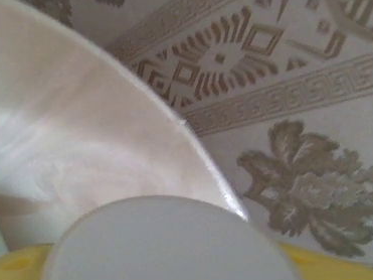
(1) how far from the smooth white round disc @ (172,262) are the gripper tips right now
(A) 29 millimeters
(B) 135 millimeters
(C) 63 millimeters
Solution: (A)
